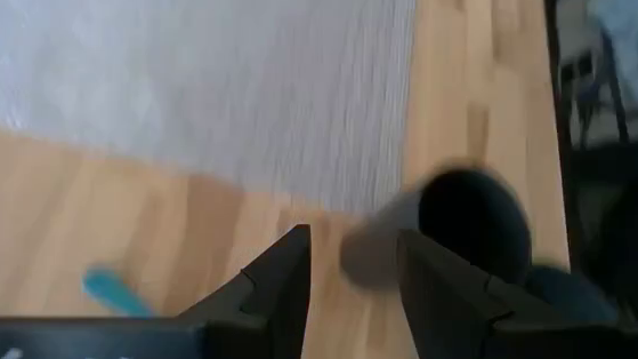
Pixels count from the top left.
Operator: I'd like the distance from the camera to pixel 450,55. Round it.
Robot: 0.42 metres
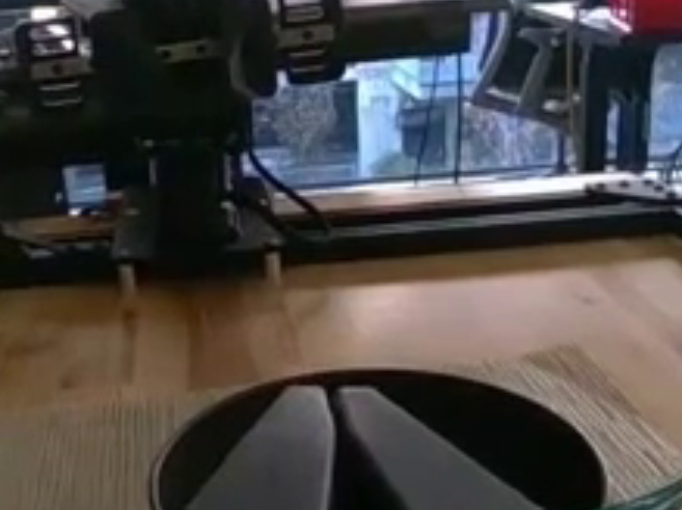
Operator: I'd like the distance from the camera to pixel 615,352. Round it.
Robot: 0.60 metres
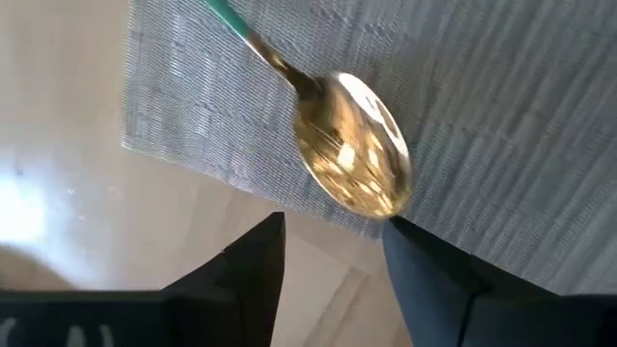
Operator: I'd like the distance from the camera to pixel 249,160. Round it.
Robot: 0.13 metres
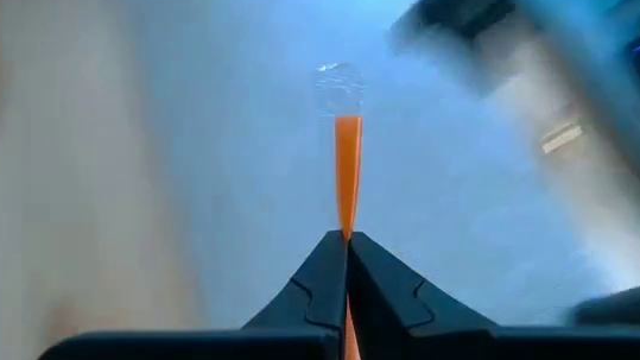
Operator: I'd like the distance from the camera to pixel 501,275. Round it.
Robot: 0.33 metres
